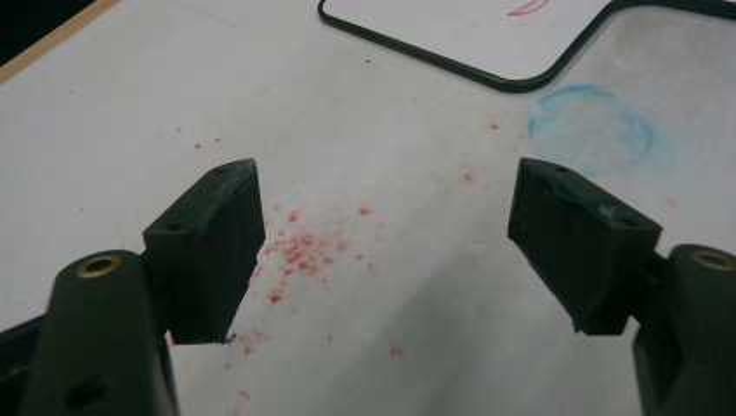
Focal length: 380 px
Input: what is distance between the spot at 615,252 and the spot at 639,30
(in centimetres)
Output: Roughly 15.6 cm.
Input: Q: distance between the spot at 110,236 and the spot at 552,269? (in centimetres)
Output: Roughly 20.3 cm.
Input: distance from camera to the spot at 110,236? (in centimetres)
Output: Roughly 19.1 cm.
Input: the spot at 330,293 vs the spot at 639,30, which is further away
Output: The spot at 639,30.
Input: Along the viewing direction, how far away is the spot at 552,269? (in centimetres)
Output: Roughly 9.3 cm.
Input: If you measured straight from the spot at 301,375 to the spot at 382,241 with a ruler, what would you get? (in centimetres)
Output: Roughly 5.8 cm.
Input: Where along the depth axis is the spot at 615,252, counting from the camera? (in centimetres)
Output: Roughly 7.4 cm.
Input: How far away from the viewer does the spot at 382,241 sit? (in centimetres)
Output: Roughly 15.2 cm.
